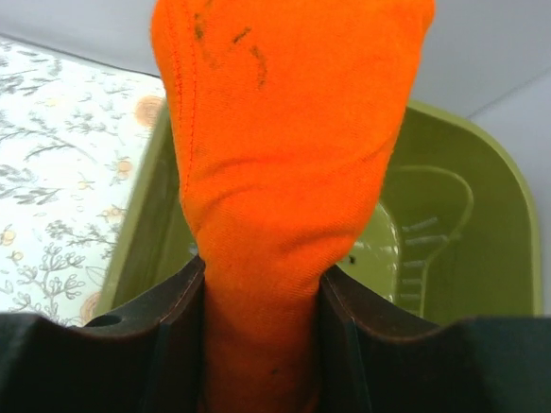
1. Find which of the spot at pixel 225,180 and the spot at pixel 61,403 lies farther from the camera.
the spot at pixel 225,180
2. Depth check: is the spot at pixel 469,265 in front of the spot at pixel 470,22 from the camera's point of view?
no
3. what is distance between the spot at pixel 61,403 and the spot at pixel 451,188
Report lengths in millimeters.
349 millimeters
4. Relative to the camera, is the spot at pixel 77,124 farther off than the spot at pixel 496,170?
yes
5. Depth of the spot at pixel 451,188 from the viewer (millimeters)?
335 millimeters
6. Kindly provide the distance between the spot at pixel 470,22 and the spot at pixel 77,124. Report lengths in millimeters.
348 millimeters
